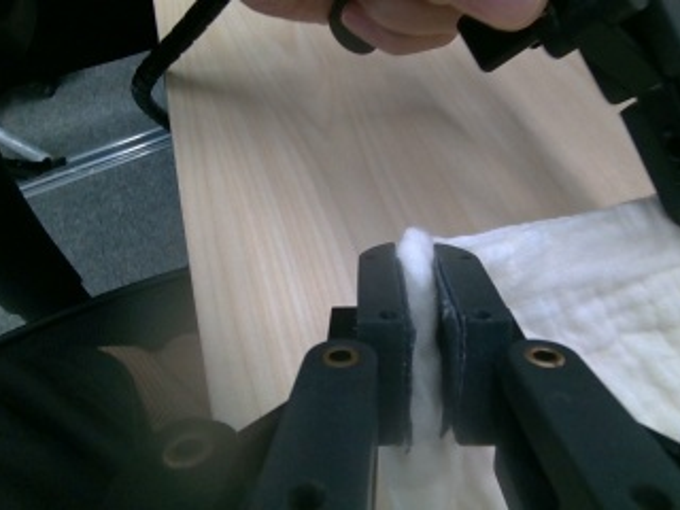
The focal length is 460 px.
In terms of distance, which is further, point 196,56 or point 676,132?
point 196,56

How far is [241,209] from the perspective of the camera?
200mm

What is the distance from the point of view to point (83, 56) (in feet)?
4.27

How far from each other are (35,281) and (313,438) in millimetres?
405

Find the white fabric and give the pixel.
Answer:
(417, 279)

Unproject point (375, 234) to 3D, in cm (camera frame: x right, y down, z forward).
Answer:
(1.4, -0.8, 18.0)

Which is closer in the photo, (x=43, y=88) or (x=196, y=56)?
(x=196, y=56)

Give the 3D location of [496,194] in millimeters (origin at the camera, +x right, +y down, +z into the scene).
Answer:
(62, -24, 180)

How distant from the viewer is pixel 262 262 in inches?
7.20

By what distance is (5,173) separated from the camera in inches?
12.73

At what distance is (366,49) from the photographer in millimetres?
190

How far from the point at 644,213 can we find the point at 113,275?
1090 millimetres

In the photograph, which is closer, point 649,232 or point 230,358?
point 649,232

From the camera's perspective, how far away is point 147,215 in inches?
44.34

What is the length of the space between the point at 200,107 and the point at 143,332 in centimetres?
18.9

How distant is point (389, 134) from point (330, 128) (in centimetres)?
2.9

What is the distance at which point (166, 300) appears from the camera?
1.205 ft

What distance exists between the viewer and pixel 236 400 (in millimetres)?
155
